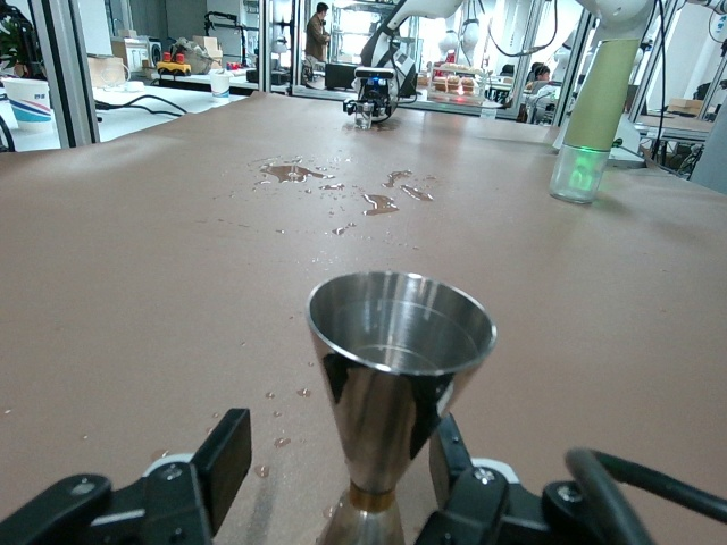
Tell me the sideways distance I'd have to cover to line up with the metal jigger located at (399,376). Right by 0.017 metres
